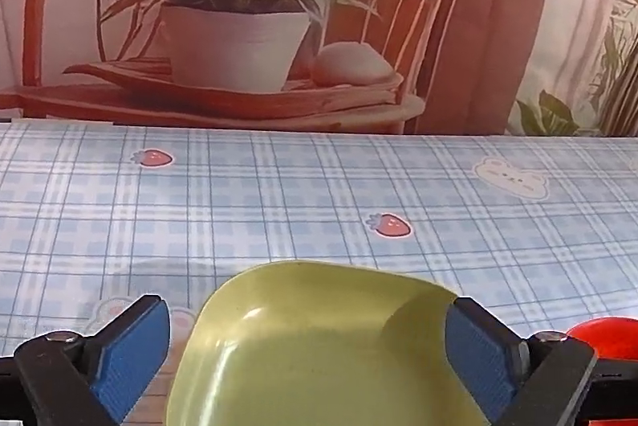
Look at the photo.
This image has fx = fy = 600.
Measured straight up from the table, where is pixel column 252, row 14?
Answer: 6 centimeters
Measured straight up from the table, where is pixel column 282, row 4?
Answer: 7 centimeters
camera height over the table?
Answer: 26 centimeters
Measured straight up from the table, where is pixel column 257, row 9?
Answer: 7 centimeters
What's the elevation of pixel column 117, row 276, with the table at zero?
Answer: 0 centimeters
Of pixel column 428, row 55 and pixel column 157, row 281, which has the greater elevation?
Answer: pixel column 428, row 55
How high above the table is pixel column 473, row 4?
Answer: 9 centimeters
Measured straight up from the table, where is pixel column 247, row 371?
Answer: 2 centimeters
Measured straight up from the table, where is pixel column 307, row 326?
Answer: 2 centimeters
